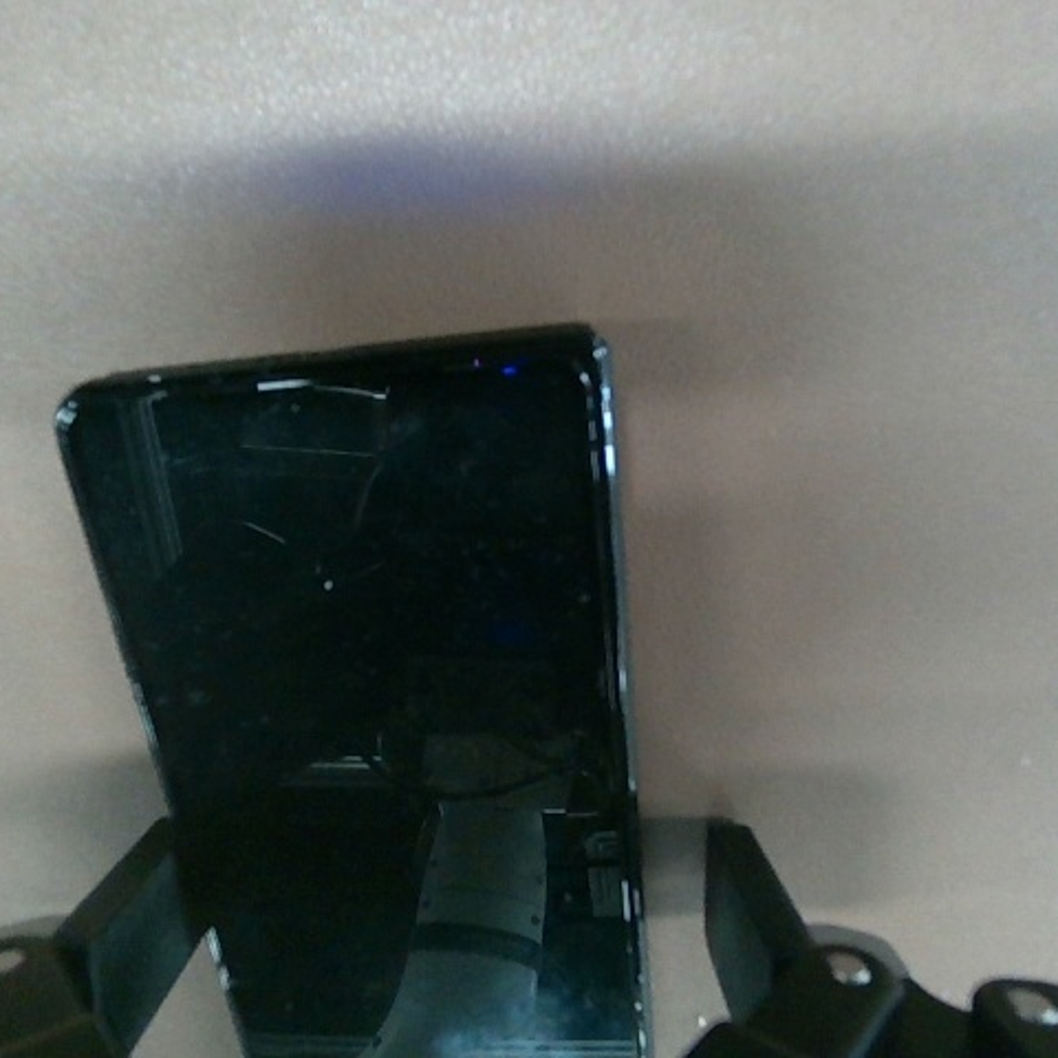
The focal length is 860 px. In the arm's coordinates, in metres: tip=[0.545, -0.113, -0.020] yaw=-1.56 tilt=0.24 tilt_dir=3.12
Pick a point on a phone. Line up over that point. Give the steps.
Phone: at (353, 545)
Where the gripper would land: (463, 842)
Gap right in the picture ≈ -0.011 m
Gap up in the picture ≈ 0.073 m
Picture right, in the arm's axes = (cos(yaw), sin(yaw)) = (cos(-1.56), sin(-1.56)) = (0.011, -1.000)
Picture up, in the arm's axes = (-sin(yaw), cos(yaw)) = (1.000, 0.011)
Move = gap right × picture right + gap up × picture up = -0.011 × (0.011, -1.000) + 0.073 × (1.000, 0.011) = (0.073, 0.012) m
Goal = tip + move = (0.545, -0.113) + (0.073, 0.012) = (0.618, -0.101) m
Distance to move = √(0.073² + 0.012²) = 0.074 m
Lined up before moving (within 0.02 m)? 0.074 ≥ 0.02, so no
